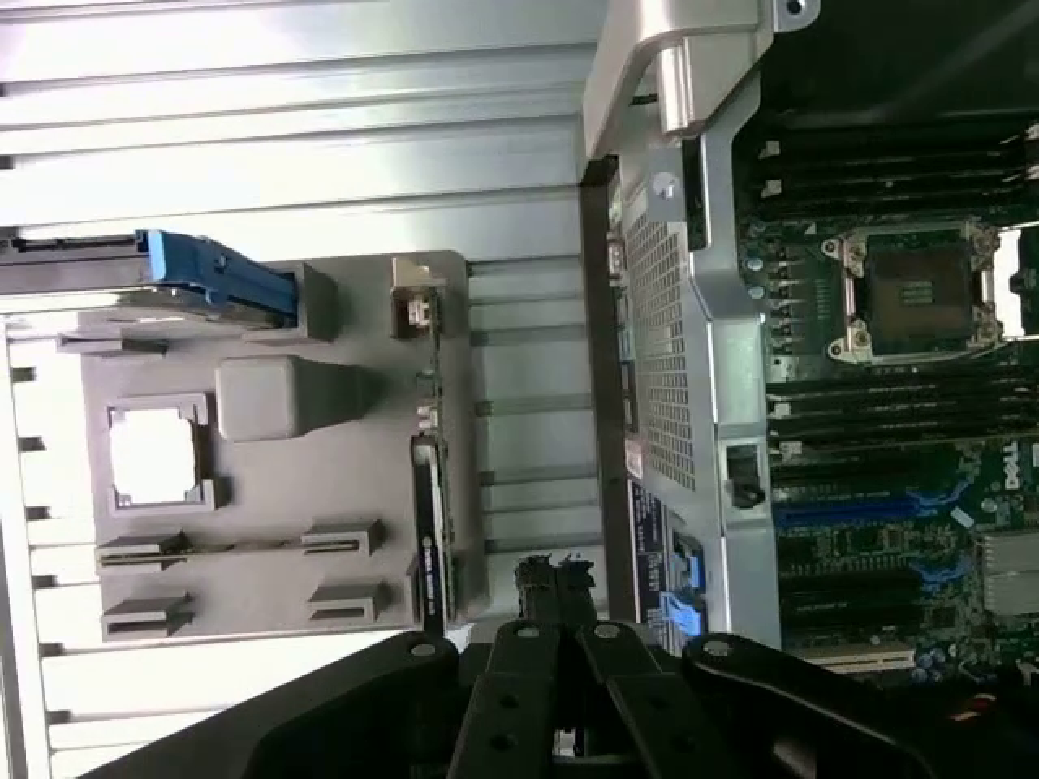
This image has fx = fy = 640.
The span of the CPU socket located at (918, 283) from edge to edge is 8.2 centimeters.
